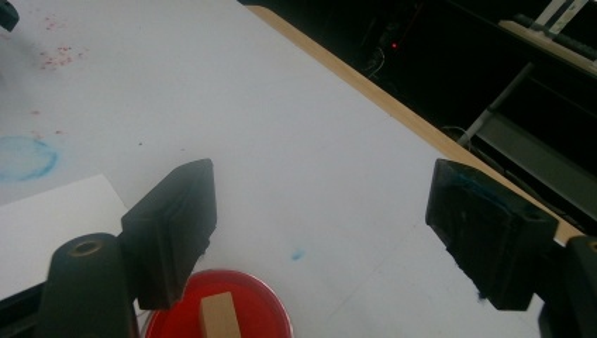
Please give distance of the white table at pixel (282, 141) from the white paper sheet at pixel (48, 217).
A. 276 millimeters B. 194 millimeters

B. 194 millimeters

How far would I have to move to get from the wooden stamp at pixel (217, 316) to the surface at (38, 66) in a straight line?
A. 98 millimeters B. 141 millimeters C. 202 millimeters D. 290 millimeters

D. 290 millimeters

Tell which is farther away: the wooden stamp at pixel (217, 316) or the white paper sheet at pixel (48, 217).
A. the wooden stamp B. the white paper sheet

B. the white paper sheet

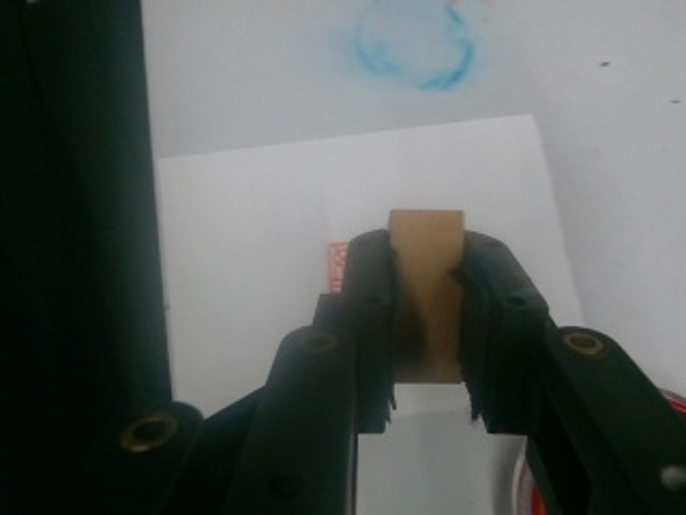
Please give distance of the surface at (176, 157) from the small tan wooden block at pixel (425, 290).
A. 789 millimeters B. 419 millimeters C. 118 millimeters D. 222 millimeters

C. 118 millimeters

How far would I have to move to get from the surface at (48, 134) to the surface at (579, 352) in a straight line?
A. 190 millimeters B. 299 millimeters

A. 190 millimeters

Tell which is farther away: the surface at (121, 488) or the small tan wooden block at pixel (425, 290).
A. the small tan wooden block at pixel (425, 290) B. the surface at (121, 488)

A. the small tan wooden block at pixel (425, 290)

